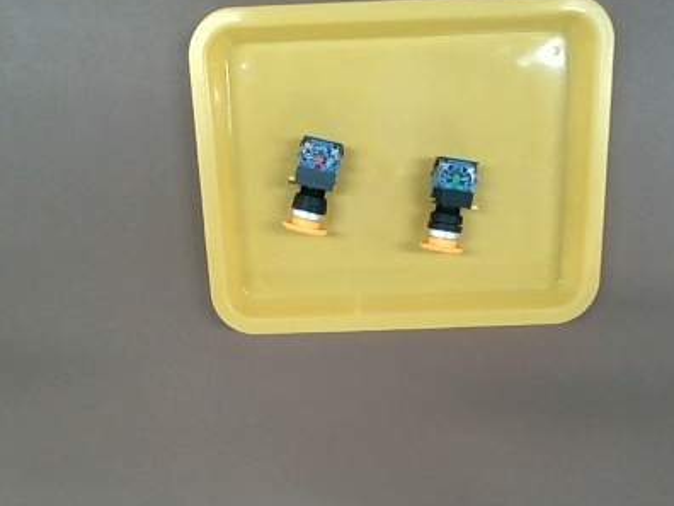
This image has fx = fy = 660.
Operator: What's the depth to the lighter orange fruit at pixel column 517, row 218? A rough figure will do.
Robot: Not in this picture.
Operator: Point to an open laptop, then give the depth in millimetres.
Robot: Not in the image.
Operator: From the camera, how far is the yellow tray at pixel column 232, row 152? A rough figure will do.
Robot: Roughly 573 mm.
